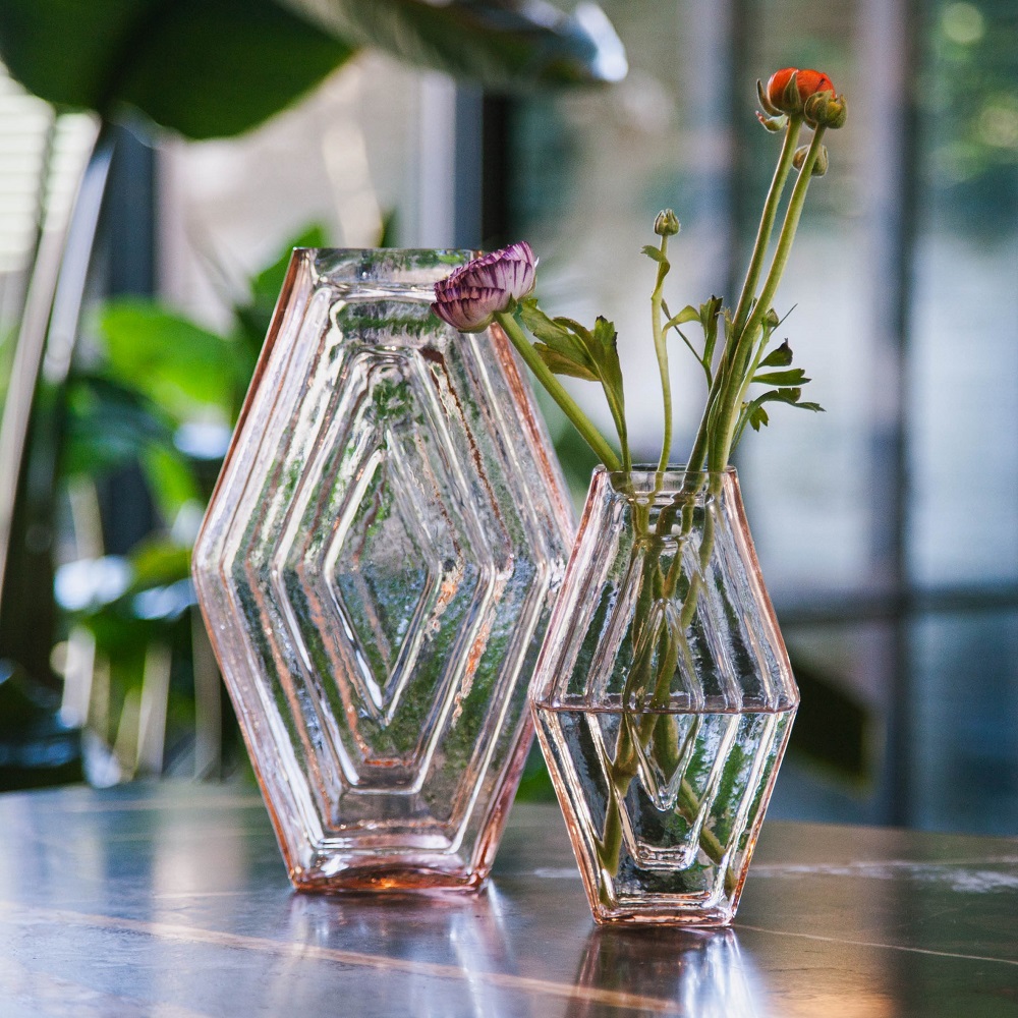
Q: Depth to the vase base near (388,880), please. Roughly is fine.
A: 922mm
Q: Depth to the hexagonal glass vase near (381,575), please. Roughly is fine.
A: 916mm
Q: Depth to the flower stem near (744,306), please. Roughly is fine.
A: 852mm
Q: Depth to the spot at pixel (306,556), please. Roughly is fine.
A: 916mm
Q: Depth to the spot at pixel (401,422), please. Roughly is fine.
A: 925mm
